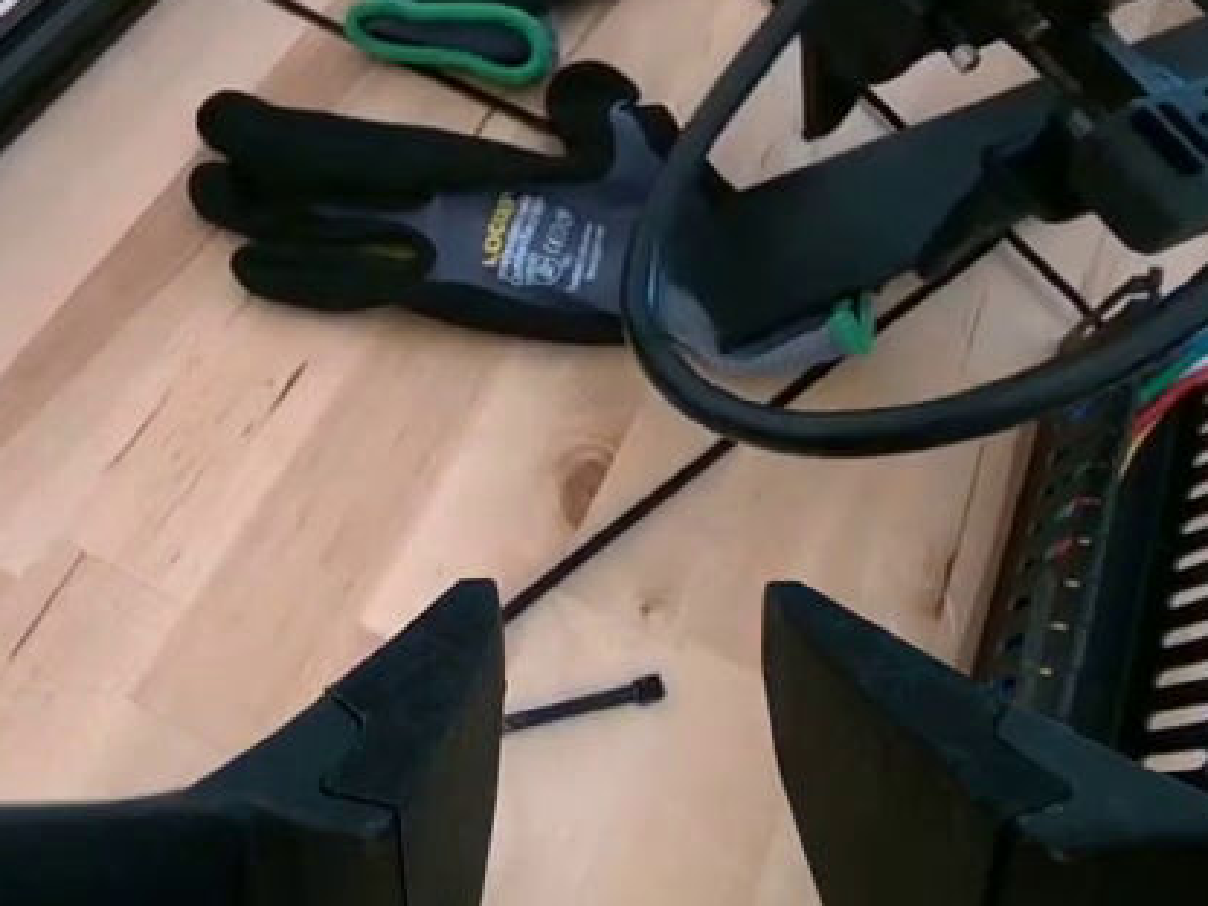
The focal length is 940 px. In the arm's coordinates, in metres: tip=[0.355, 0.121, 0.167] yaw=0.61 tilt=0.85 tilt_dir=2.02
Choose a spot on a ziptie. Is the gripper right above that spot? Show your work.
Ziptie: pixel (590, 707)
Where the gripper would land: (487, 818)
Gap right in the picture ≈ 0.028 m
Gap up in the picture ≈ 0.030 m
Picture right, in the arm's axes = (cos(yaw), sin(yaw)) = (cos(0.61), sin(0.61)) = (0.820, 0.573)
Picture up, in the arm's axes = (-sin(yaw), cos(yaw)) = (-0.573, 0.820)
Move = gap right · picture right + gap up · picture up = 0.028 · (0.820, 0.573) + 0.030 · (-0.573, 0.820) = (0.006, 0.041) m
Goal = tip + move = (0.355, 0.121) + (0.006, 0.041) = (0.361, 0.162) m
Distance to move = √(0.006² + 0.041²) = 0.041 m
Lined up (within 0.02 m)? 0.041 ≥ 0.02, so no
